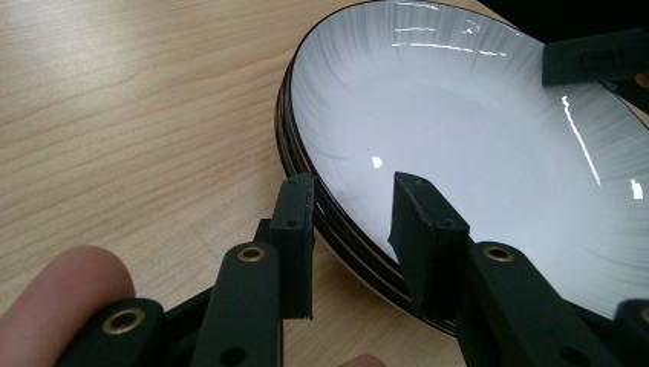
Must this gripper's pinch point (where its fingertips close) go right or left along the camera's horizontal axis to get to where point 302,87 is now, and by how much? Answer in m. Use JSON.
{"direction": "left", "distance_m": 0.019}

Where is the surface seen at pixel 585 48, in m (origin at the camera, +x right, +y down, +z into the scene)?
(0.136, -0.071, 0.172)

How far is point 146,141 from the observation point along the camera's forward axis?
153mm

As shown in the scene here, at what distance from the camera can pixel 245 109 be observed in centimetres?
17.9

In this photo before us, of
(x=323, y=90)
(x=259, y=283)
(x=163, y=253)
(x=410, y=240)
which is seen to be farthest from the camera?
(x=323, y=90)

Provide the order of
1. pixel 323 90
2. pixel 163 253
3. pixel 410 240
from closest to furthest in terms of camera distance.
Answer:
pixel 410 240 → pixel 163 253 → pixel 323 90

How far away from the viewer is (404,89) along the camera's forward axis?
0.189m

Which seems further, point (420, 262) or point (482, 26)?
point (482, 26)

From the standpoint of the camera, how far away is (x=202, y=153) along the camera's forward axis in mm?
157

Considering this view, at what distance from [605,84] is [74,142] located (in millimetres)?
268

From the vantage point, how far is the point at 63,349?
1.91 inches

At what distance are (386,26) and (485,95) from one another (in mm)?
72

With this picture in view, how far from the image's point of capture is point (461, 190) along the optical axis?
0.170 m

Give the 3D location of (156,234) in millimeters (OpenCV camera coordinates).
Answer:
(-66, 20, 131)

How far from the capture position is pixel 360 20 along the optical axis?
0.568 ft

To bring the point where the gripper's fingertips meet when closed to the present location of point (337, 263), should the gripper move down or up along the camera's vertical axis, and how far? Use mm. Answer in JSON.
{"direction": "down", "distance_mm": 27}

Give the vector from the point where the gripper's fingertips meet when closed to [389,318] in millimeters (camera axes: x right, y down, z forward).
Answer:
(17, 48, 21)

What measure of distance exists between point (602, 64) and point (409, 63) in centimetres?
9.7

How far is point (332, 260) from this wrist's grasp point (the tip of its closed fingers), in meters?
0.039

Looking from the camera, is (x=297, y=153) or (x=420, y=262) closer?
(x=420, y=262)

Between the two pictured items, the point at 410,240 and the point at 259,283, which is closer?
the point at 259,283

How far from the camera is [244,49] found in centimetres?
20.6

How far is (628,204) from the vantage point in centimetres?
16.6

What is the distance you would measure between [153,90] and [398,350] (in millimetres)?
168

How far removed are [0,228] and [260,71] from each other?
14.0 cm

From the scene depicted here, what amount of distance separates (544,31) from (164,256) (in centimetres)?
44.1

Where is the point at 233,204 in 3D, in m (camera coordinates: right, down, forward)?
(-0.040, 0.009, 0.146)
